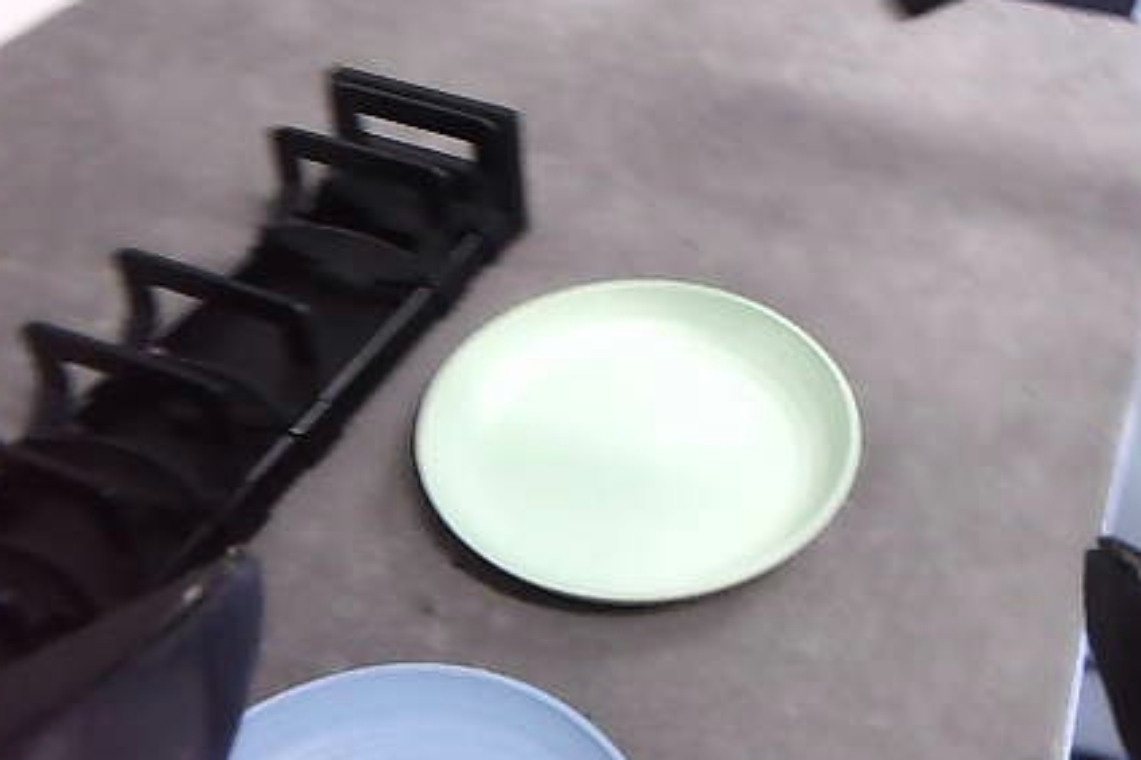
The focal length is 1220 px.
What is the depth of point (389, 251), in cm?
65.0
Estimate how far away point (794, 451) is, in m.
0.574
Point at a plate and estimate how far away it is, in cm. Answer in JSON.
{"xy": [640, 437], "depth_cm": 58.0}
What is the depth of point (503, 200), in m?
0.677
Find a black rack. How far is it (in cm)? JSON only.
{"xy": [149, 470], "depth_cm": 52.9}
